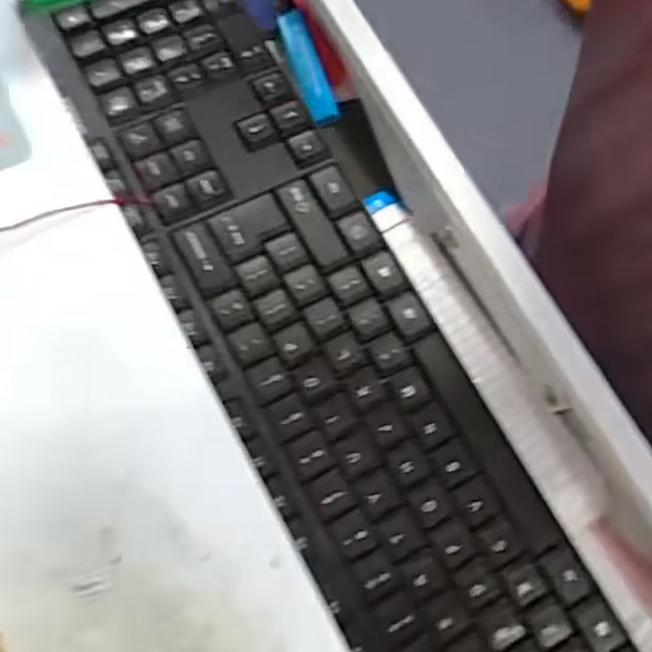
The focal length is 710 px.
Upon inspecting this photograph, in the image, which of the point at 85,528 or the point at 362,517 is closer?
the point at 85,528

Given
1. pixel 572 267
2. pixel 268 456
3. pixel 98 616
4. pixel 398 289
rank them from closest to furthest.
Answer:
1. pixel 98 616
2. pixel 268 456
3. pixel 398 289
4. pixel 572 267

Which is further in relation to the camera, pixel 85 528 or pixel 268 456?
pixel 268 456

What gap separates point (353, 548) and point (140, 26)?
27.7 cm

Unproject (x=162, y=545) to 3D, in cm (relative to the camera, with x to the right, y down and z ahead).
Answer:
(-5.8, 7.7, 24.5)

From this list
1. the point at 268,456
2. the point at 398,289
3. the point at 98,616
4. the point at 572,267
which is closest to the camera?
the point at 98,616

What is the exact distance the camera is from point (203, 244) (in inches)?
13.06

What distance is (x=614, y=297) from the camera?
0.361 meters

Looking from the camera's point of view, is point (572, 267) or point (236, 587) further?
point (572, 267)

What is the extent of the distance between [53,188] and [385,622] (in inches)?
8.86

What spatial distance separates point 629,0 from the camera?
29.7 cm

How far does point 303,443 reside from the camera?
0.314 meters

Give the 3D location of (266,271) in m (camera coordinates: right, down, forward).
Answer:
(-0.029, -0.026, 0.334)

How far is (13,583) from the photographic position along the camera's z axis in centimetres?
22.9

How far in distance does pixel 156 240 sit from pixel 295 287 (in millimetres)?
69

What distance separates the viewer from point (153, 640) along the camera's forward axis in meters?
0.236

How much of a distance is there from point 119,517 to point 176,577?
0.029 metres

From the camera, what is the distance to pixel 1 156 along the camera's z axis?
27.5 cm

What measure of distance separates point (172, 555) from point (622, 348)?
0.245 m

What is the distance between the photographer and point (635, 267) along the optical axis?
34.0 cm

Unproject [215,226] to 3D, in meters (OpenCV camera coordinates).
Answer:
(-0.054, -0.048, 0.335)

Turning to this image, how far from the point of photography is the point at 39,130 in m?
0.281

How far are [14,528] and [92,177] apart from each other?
0.456ft
